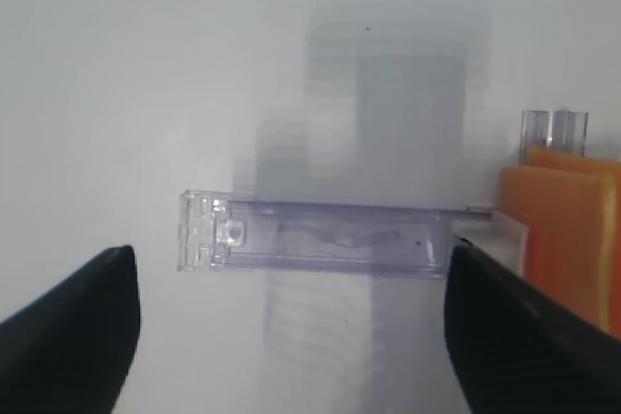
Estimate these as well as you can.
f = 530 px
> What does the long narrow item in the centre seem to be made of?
Clear plastic
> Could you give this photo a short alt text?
Clear narrow object between dark gripper fingers
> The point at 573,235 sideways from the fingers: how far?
My estimate is 9.9cm right.
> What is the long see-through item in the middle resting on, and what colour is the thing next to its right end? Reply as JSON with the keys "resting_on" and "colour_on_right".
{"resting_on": "a pale, smooth surface", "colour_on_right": "orange"}
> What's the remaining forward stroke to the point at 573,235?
Close to 5.8cm.
